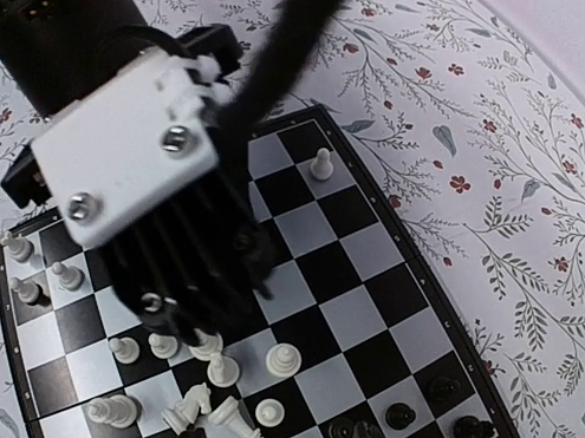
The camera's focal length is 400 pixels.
(1) Is it the point at <175, 175> or the point at <439, 312> that's farther from the camera? Tell me briefly.
Solution: The farther one is the point at <439, 312>.
(2) I need to know which of the point at <580, 184> and the point at <38, 5> is farther from the camera. Tell me briefly.
Solution: Farther: the point at <580, 184>
(3) Can you tell how far the point at <17, 125> is from the camera? Tell me briefly.
Solution: It's roughly 12.4 inches from the lens.
(4) what is distance of the point at <551, 204> to the camera
Tell me briefly.
Solution: It's roughly 11.7 inches from the lens.
(5) Let me check the distance from the point at <38, 5> to the point at <574, 196>. Tell me briefly.
Solution: I get 15.5 inches.
(6) Could you estimate how far the point at <574, 196> is from the camera? Tell me briefly.
Solution: Maybe 11.9 inches.
